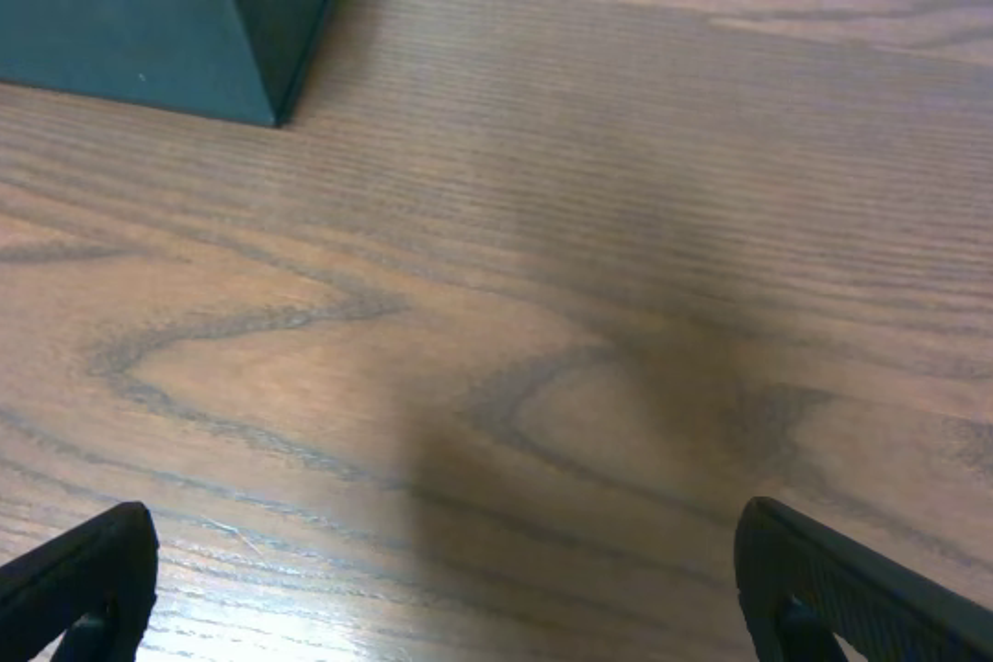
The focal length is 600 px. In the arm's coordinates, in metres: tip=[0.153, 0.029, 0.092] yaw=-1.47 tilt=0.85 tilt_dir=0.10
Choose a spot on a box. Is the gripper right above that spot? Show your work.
Box: pixel (206, 57)
Going straight down, the gripper lands at: (435, 572)
Gap right in the picture ≈ -0.088 m
Gap up in the picture ≈ 0.179 m
Picture right, in the arm's axes = (cos(yaw), sin(yaw)) = (cos(-1.47), sin(-1.47)) = (0.101, -0.995)
Picture up, in the arm's axes = (-sin(yaw), cos(yaw)) = (0.995, 0.101)
Move = gap right * picture right + gap up * picture up = -0.088 * (0.101, -0.995) + 0.179 * (0.995, 0.101) = (0.169, 0.106) m
Target = tip + move = (0.153, 0.029) + (0.169, 0.106) = (0.322, 0.135) m
Length of the move = sqrt(0.169^2 + 0.106^2) = 0.199 m
Lined up (within 0.02 m)? 0.199 >= 0.02, so no
